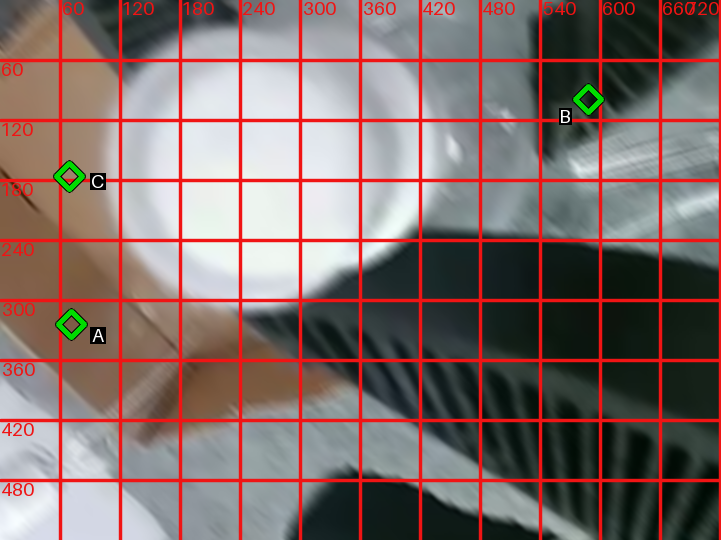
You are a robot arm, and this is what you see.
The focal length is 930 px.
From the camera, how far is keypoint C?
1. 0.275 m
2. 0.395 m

2

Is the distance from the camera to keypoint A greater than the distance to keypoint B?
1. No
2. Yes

2

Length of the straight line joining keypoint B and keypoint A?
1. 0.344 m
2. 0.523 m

1

